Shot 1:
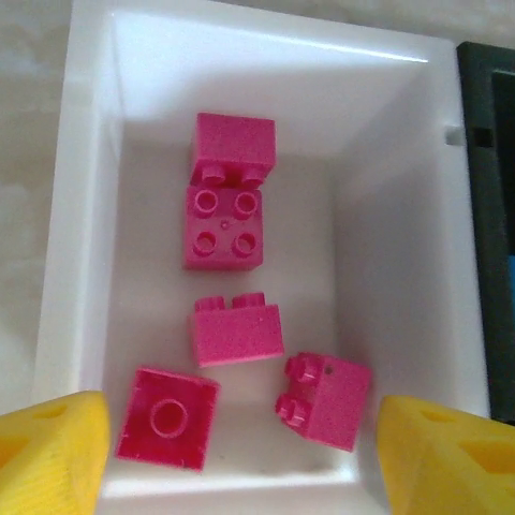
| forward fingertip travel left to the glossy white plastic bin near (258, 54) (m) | 0.08 |
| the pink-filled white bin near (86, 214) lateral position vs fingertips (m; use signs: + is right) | -0.04 |
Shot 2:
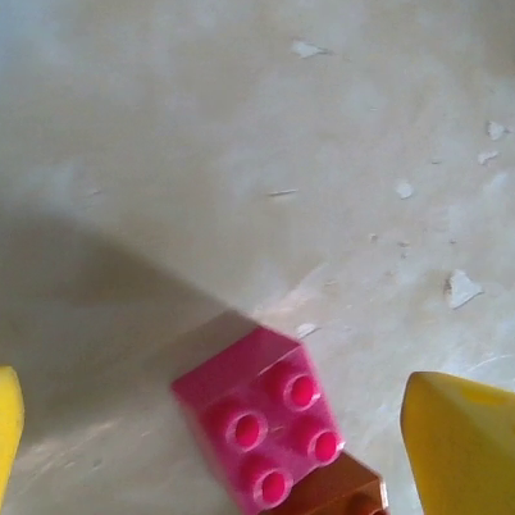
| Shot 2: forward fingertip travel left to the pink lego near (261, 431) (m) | 0.01 |
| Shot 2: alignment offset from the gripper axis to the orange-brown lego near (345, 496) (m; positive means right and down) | (0.03, 0.05) |
